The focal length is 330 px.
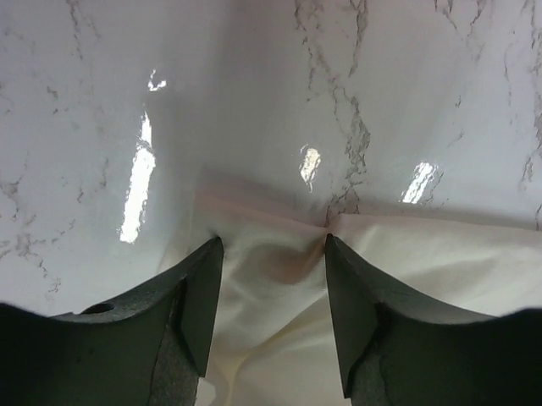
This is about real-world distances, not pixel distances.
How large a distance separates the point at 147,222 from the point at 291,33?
0.097 m

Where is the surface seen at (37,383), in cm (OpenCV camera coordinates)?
(-2.9, 2.2, 3.9)

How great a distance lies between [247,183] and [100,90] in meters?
0.066

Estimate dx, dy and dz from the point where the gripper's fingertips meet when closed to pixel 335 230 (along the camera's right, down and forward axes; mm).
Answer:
(29, -7, 0)

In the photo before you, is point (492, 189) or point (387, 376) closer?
point (387, 376)

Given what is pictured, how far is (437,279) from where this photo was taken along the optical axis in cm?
16.8

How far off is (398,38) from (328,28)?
2.9 centimetres

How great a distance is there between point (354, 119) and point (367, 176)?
0.090ft

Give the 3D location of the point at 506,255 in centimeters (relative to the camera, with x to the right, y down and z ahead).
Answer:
(11.5, 2.5, 16.4)

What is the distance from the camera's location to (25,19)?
0.107 metres

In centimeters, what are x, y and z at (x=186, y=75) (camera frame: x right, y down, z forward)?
(-3.3, -4.8, 12.3)

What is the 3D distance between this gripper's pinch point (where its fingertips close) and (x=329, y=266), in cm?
2.8

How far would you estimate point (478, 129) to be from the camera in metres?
0.153

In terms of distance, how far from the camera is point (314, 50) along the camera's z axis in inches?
4.99

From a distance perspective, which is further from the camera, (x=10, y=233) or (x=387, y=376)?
(x=10, y=233)

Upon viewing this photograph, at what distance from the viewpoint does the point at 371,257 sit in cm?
15.9

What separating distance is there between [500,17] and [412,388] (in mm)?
148

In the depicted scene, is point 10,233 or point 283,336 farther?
point 283,336

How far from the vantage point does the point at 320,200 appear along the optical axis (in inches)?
6.06

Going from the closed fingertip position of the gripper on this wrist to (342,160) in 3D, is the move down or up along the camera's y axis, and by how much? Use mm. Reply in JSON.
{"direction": "up", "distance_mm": 38}

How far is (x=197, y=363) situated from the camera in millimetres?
100

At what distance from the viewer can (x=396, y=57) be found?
0.133 meters

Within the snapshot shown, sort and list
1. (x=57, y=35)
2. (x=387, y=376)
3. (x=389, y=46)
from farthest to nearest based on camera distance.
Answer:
(x=389, y=46) > (x=57, y=35) > (x=387, y=376)

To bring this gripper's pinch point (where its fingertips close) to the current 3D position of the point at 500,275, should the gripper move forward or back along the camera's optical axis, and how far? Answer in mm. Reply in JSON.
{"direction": "forward", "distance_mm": 20}

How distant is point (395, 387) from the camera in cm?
6.6

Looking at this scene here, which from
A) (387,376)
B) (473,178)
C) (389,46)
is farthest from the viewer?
(473,178)

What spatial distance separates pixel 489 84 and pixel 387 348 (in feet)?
0.442
